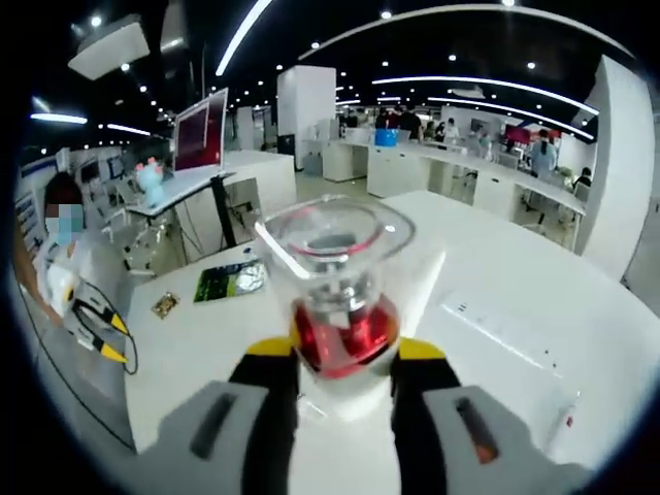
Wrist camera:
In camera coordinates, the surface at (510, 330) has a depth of 1 ft.
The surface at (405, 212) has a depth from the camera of 2 ft.
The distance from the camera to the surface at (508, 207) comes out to 5 ft.
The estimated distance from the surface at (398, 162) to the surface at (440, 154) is 2 ft.
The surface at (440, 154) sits 8 ft from the camera.
